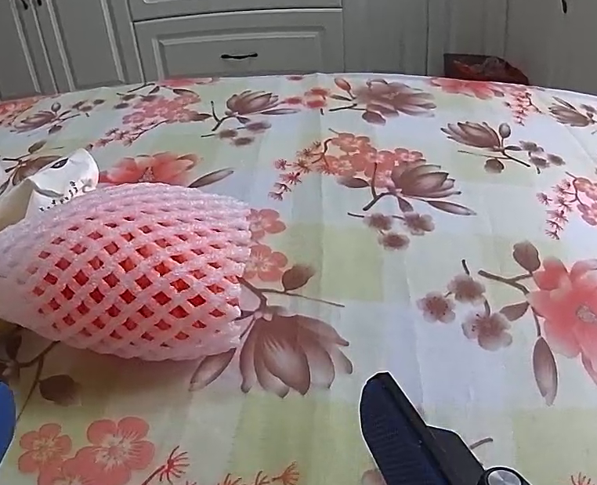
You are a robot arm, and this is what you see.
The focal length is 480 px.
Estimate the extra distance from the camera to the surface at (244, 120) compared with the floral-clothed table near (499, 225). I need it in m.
0.110 m
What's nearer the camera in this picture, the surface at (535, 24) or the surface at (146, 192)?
the surface at (146, 192)
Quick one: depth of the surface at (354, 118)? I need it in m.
0.380 m
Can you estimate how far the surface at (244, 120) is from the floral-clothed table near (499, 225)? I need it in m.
0.217 m
